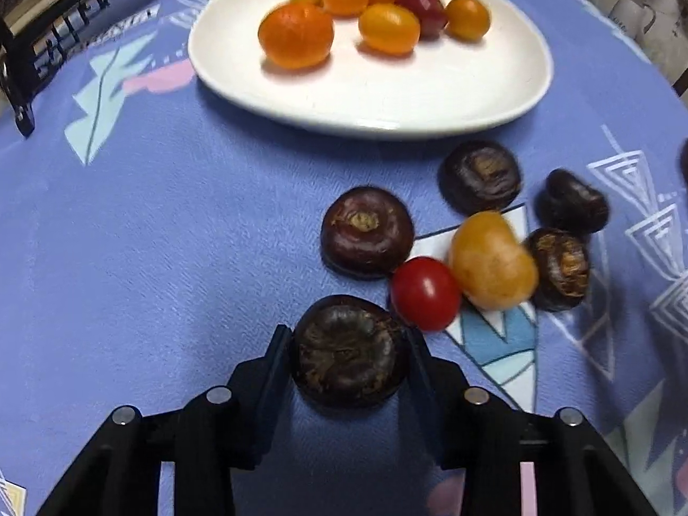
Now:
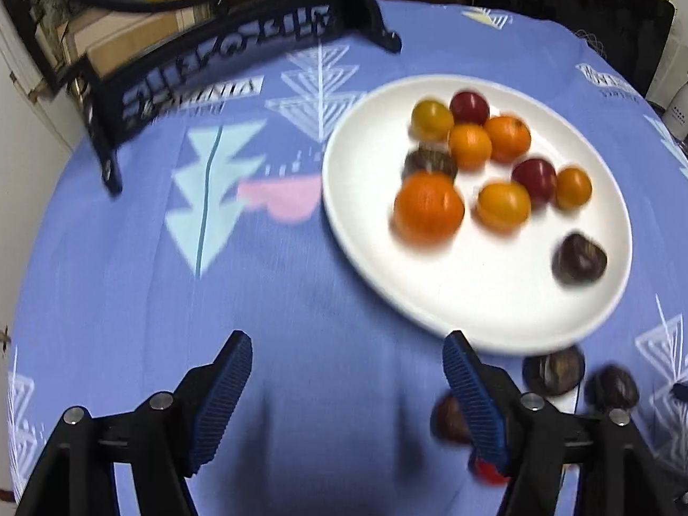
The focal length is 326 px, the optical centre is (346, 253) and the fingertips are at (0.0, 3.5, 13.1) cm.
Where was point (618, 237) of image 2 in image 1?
[530, 52]
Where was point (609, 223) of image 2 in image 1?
[517, 43]
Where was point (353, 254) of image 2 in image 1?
[218, 87]
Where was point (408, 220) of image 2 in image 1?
[270, 44]
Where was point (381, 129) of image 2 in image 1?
[261, 3]
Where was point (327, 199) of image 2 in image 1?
[193, 52]
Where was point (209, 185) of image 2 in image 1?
[102, 91]
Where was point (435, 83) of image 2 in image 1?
out of view
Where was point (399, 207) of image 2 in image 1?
[261, 35]
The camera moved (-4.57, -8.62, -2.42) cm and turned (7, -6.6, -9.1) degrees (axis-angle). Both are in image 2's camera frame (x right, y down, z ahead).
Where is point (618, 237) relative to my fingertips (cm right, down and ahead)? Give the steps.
Match in image 1: (530, 52)
Lens distortion: too large to triangulate
Depth ≈ 19.5 cm
Right of the camera ≈ 22.0 cm
Down from the camera ≈ -1.2 cm
Offset = (right, down, depth) − fingertips = (22.0, -1.2, 19.5) − (0.0, 3.5, 13.1) = (22.0, -4.7, 6.4) cm
Would closing now pinch that exact spot? no
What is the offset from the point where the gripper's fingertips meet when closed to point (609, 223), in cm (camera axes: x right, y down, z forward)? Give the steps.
Match in image 1: (517, 43)
Lens distortion: too large to triangulate
Depth ≈ 20.7 cm
Right of the camera ≈ 22.1 cm
Down from the camera ≈ -2.5 cm
Offset = (right, down, depth) − fingertips = (22.1, -2.5, 20.7) − (0.0, 3.5, 13.1) = (22.1, -6.0, 7.6) cm
Would closing now pinch that exact spot? no
